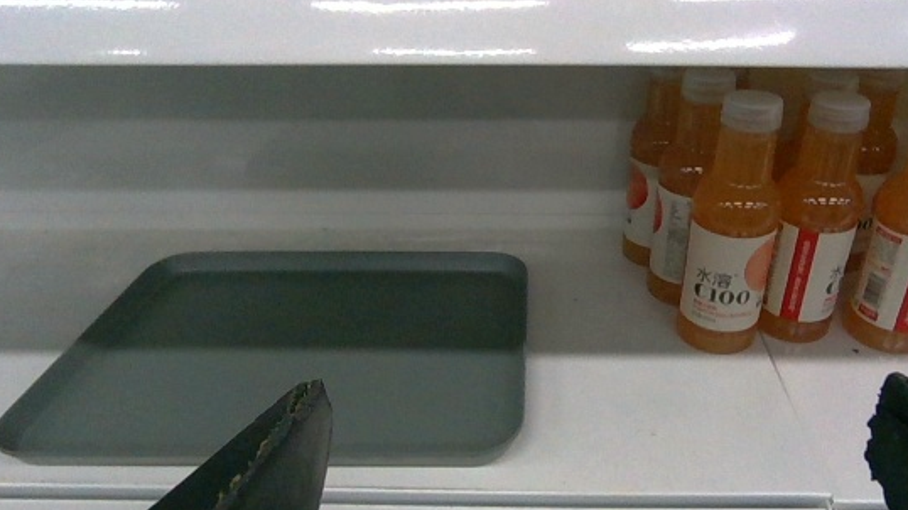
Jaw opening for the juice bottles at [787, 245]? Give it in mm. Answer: 57 mm
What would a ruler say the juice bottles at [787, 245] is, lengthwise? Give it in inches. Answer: 7.7 in
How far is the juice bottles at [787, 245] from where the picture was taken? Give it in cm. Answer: 49.7 cm
